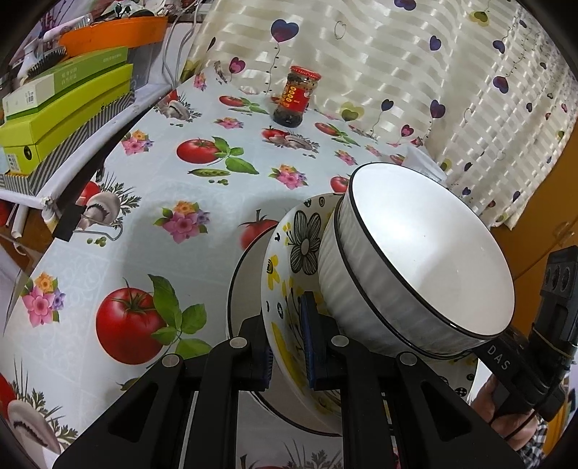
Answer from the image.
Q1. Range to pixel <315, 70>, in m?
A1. 0.442 metres

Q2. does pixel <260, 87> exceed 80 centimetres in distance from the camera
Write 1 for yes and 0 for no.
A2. 0

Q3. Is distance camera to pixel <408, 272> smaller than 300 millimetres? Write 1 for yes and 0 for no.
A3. 1

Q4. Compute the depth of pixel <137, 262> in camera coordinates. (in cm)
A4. 17.3 centimetres

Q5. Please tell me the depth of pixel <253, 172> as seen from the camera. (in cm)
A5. 29.9 centimetres

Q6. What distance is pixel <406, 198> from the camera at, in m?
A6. 0.142 metres

